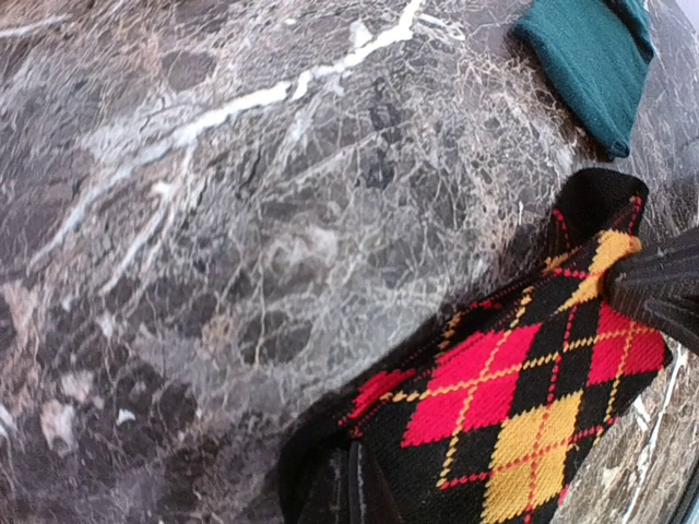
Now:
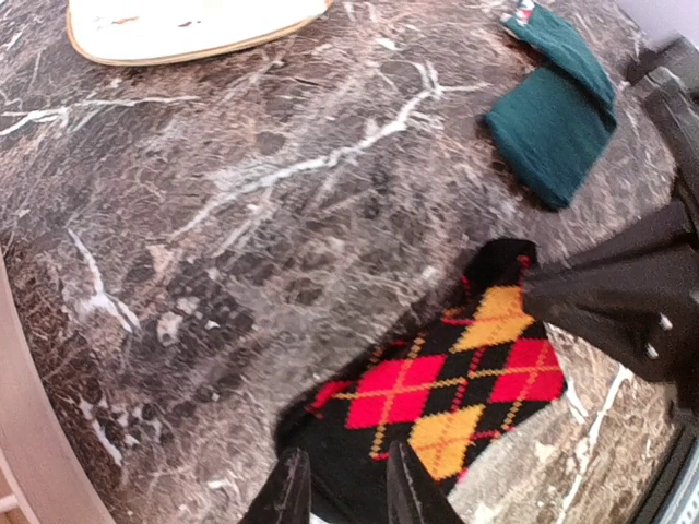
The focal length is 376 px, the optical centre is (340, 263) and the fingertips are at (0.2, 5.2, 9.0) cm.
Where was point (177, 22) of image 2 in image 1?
out of view
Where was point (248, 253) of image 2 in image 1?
[162, 278]
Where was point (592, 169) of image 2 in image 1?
[638, 107]
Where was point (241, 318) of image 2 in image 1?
[171, 399]
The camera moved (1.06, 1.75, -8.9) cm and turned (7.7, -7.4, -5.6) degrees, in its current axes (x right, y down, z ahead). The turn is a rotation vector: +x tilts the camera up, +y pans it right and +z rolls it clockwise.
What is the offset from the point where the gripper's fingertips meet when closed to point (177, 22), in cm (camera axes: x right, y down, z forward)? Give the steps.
In image 1: out of view, so can't triangulate
Estimated depth ~ 19.6 cm
Right of the camera ~ -10.7 cm
Down from the camera ~ -15.9 cm
From the fingertips = (right, down, depth) - fingertips = (-10.7, -15.9, 19.6) - (0.2, 5.2, 9.0) = (-10.9, -21.1, 10.6) cm
Would the fingertips close on that exact spot? no
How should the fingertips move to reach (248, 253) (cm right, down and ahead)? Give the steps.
In image 1: (162, 278)
Lens distortion: significant, but it mostly cancels in the depth
Without the rotation = (162, 278) rotated by (-7.7, 7.4, 5.6) degrees = (214, 313)
Shift in y = 313 - 253 = 60 px
Pixels from centre = 313 - 263 = 50 px
Depth = (focal length * move down - pixels from centre * move ahead) / shift = (376 * 1.75 - 50 * (-8.9)) / 60 = (658 - (-445)) / 60 = 1103 / 60 = 18.4 cm
Right of the camera = (x - centre x) * depth / focal length = (248 - 340) * 18.4 / 376 = -4.5 cm
Down from the camera = (y - centre y) * depth / focal length = (253 - 263) * 18.4 / 376 = -0.5 cm
From the fingertips = (right, down, depth) - fingertips = (-4.5, -0.5, 18.4) - (0.2, 5.2, 9.0) = (-4.7, -5.7, 9.4) cm
Would the fingertips close on that exact spot? no
